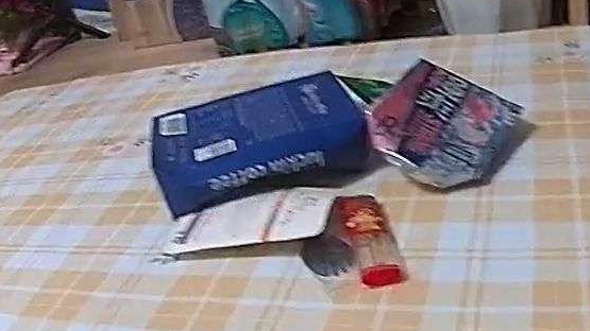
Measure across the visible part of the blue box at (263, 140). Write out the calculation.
True span ≈ 14.7 cm
Edges: (152, 169), (362, 116)
Apparent span = √((362 − 152)² + (169 − 116)²) = 217 px
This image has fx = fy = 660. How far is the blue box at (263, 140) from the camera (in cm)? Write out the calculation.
Distance from the camera = focal length × true span ÷ apparent span = 660 × 14.7 ÷ 217 = 44.7 cm
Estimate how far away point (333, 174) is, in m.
0.465
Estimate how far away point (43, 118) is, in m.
0.720
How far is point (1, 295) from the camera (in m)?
0.414
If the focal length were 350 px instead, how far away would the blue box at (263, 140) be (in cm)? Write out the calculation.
Distance from the camera = focal length × true span ÷ apparent span = 350 × 14.7 ÷ 217 = 23.7 cm
